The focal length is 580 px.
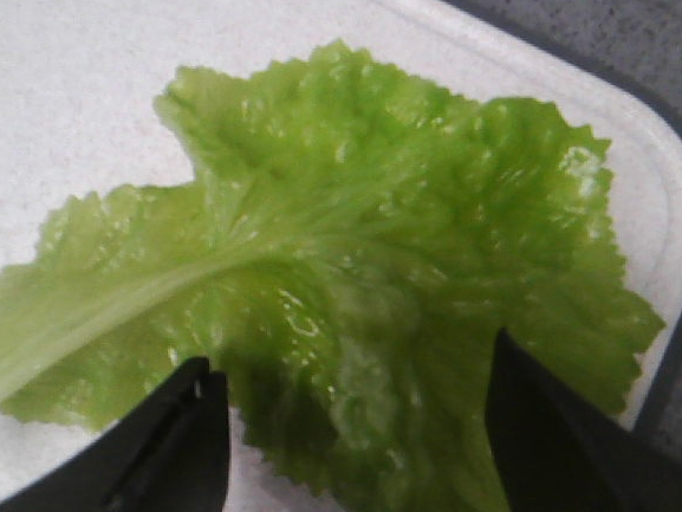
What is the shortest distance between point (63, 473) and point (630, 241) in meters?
0.141

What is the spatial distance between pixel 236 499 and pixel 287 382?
0.032 m

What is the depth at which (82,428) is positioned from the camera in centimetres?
13.8

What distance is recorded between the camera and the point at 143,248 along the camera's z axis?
5.16 inches

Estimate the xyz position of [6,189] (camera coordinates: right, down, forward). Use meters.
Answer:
(-0.087, -0.017, 0.153)

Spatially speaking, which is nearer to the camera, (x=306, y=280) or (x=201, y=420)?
(x=201, y=420)

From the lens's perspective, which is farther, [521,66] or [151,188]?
[521,66]

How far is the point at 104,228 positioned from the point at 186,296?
24 mm

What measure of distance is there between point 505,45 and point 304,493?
0.436ft

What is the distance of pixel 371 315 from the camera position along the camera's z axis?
12.1 centimetres

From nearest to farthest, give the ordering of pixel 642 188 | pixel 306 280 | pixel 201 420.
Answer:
pixel 201 420
pixel 306 280
pixel 642 188

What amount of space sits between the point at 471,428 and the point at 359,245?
0.147 feet

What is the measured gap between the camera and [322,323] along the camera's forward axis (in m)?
0.125

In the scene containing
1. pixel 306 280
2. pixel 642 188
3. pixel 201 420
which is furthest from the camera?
pixel 642 188

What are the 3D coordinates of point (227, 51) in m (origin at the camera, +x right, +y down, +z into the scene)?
(-0.032, -0.058, 0.165)

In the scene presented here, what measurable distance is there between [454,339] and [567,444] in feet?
0.156

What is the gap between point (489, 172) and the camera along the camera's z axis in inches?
5.38

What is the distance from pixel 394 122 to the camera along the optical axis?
0.477 ft

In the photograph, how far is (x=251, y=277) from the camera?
5.11 inches

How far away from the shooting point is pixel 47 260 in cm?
13.0

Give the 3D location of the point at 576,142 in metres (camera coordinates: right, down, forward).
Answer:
(0.058, -0.028, 0.143)

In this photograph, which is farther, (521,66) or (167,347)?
(521,66)

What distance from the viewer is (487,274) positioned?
130mm
